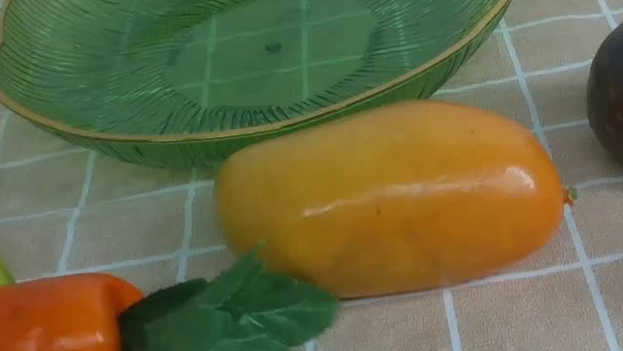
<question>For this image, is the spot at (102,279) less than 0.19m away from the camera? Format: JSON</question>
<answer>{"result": false}</answer>
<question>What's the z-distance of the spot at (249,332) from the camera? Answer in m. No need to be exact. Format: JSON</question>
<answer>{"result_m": 0.28}</answer>
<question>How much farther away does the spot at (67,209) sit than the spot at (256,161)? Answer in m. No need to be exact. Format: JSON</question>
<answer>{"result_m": 0.08}</answer>
